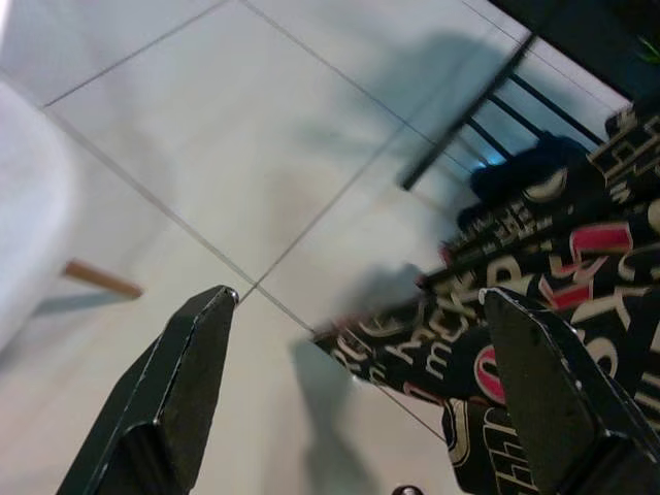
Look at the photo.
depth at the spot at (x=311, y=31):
964 millimeters.
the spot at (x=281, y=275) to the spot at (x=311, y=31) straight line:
589 millimeters.
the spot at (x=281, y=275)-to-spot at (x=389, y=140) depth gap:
158 millimeters.
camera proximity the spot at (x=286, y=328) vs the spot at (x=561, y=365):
The spot at (x=561, y=365).
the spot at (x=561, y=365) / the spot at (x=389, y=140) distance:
867 millimeters.
